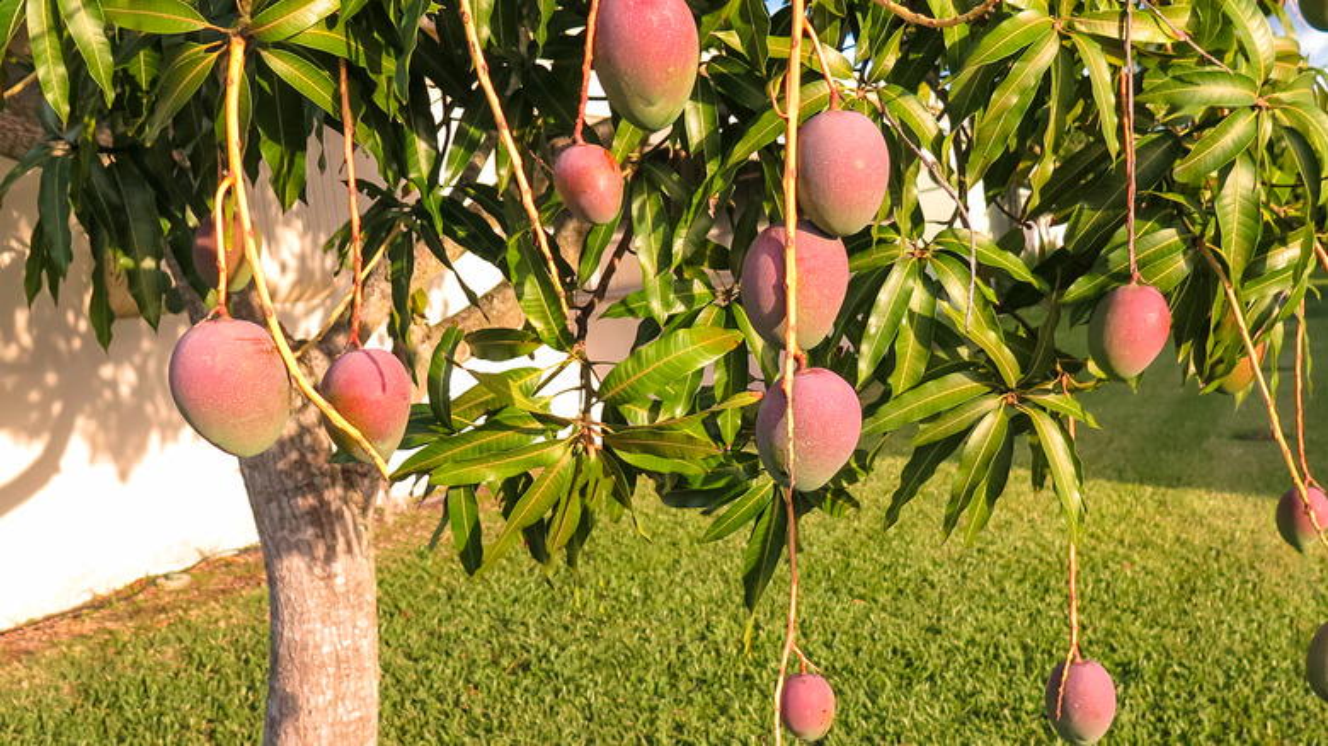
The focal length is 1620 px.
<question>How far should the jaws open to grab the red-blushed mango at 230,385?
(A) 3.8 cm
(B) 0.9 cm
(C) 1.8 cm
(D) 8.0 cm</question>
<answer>D</answer>
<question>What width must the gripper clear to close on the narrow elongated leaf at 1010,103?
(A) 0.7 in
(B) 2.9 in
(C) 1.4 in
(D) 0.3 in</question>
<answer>C</answer>
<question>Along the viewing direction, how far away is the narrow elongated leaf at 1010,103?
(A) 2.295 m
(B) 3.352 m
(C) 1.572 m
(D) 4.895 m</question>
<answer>C</answer>
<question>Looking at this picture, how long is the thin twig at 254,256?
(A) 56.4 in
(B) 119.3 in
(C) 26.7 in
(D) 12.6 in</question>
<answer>D</answer>
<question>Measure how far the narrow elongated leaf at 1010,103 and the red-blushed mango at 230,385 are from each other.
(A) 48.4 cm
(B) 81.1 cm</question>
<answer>B</answer>
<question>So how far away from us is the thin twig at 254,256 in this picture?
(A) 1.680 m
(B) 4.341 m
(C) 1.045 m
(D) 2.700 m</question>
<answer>C</answer>
